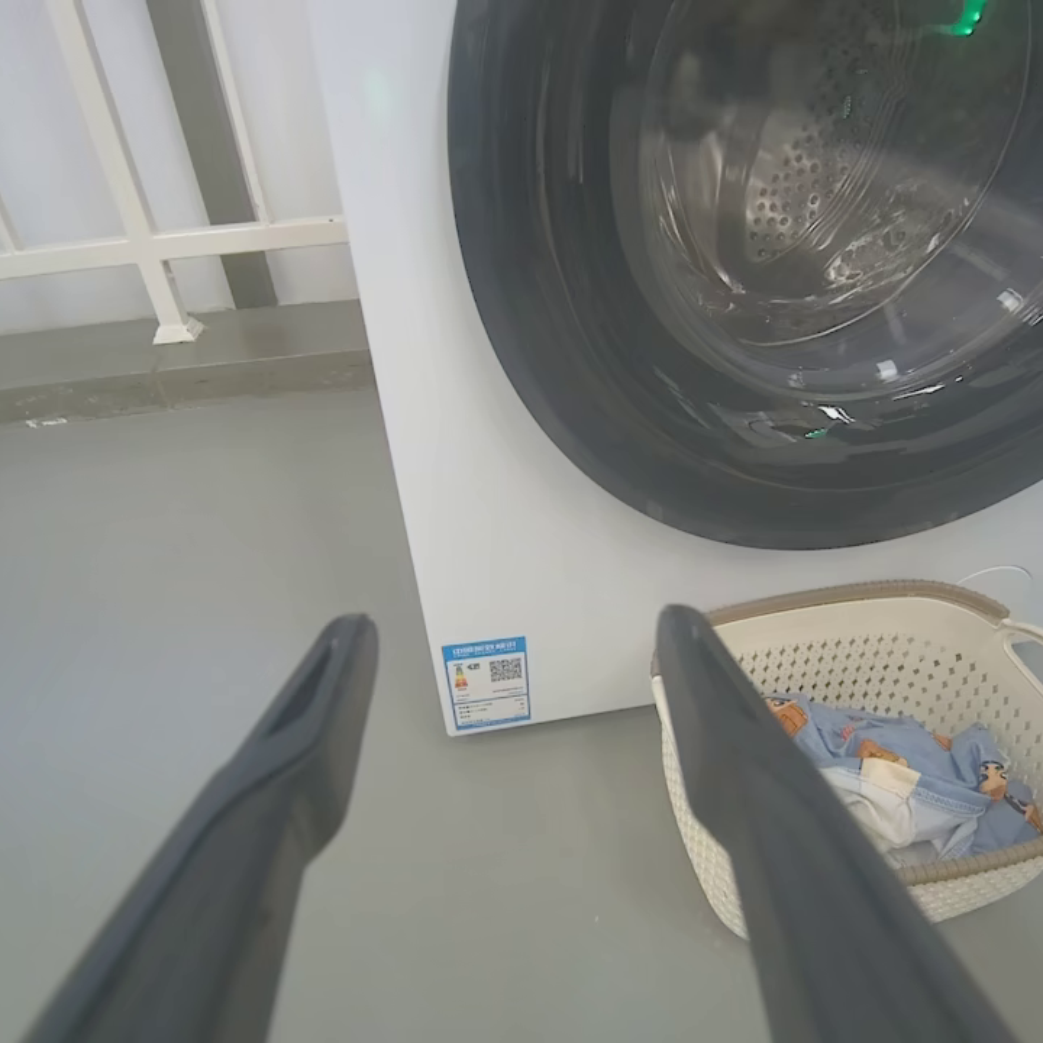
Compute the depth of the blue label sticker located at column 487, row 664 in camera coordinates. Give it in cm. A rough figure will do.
55 centimetres
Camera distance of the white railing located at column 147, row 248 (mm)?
1036 millimetres
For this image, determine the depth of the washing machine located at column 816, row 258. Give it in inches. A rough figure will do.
18 inches
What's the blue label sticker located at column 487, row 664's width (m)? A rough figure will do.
0.06 metres
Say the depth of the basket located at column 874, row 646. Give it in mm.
579 millimetres
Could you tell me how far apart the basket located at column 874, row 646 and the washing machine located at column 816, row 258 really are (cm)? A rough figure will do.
31 centimetres
